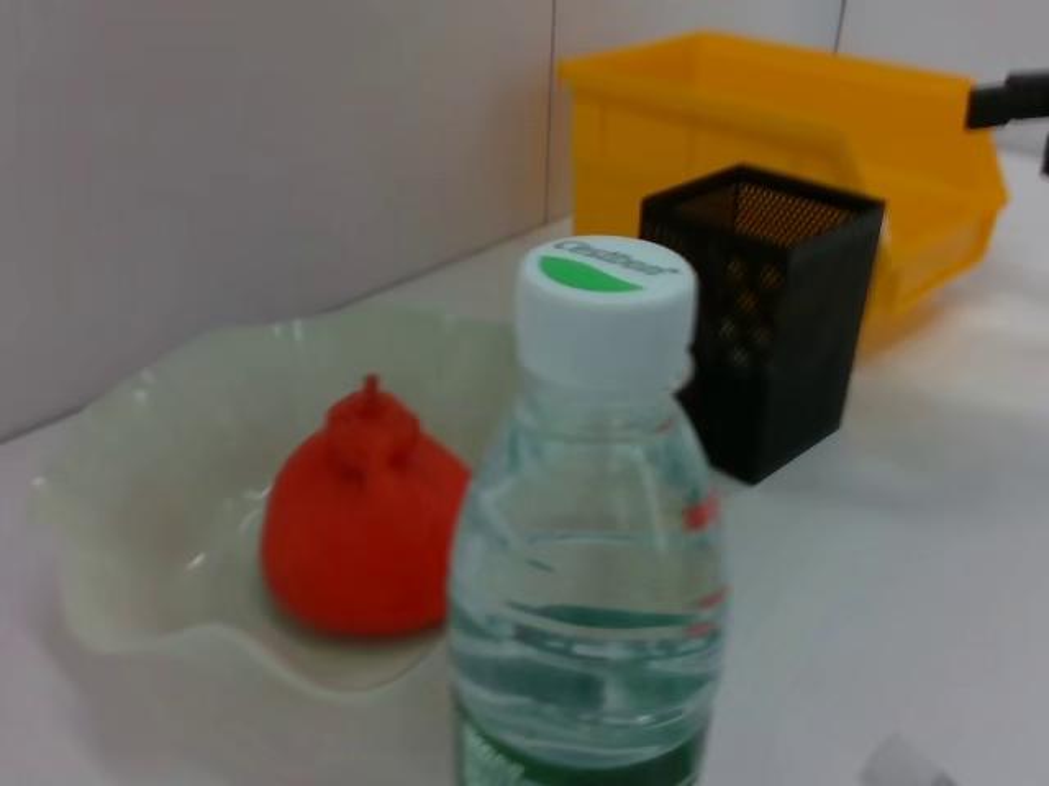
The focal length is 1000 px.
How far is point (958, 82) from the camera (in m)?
0.548
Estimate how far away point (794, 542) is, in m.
0.389
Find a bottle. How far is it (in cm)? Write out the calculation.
Location: (590, 572)
Edges: (463, 510), (715, 510)
Span in pixels = 715 - 463 = 252 px
Actual span ≈ 5.2 cm
Distance from the camera = focal length · actual span / span in pixels = 1000 · 5.2 / 252 = 20.6 cm
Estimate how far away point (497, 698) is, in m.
0.204
